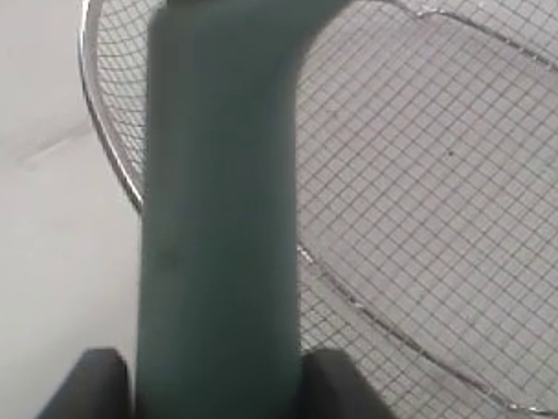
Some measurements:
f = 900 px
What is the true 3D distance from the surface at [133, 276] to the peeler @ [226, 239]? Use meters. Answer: approx. 0.27m
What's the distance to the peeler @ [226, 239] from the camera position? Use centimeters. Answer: approx. 10cm
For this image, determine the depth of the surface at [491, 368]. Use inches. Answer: approx. 13in
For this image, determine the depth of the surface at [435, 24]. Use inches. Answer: approx. 15in
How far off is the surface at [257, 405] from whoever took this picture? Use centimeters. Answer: approx. 10cm
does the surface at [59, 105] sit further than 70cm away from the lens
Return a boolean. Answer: false
